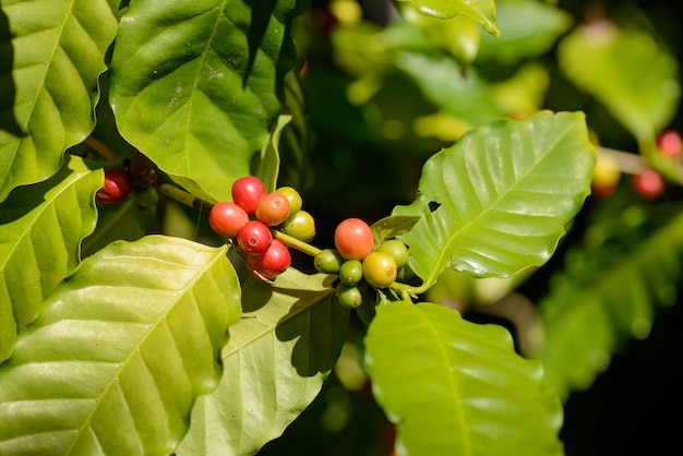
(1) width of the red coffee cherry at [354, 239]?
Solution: 0.014 m
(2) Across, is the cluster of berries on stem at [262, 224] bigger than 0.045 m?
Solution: no
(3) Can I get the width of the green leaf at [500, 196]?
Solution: 0.053 m
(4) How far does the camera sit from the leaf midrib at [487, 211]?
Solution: 0.412 m
